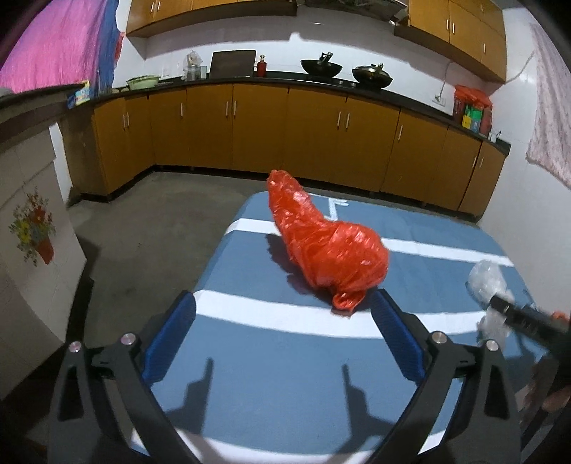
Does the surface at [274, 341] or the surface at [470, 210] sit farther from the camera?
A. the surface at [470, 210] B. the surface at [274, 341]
A. the surface at [470, 210]
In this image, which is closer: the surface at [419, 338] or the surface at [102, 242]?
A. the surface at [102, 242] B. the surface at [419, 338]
B. the surface at [419, 338]
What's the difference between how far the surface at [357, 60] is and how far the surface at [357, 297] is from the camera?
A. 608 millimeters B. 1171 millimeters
B. 1171 millimeters
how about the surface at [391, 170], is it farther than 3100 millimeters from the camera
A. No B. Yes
A. No
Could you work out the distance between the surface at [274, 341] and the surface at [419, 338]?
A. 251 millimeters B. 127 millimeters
B. 127 millimeters
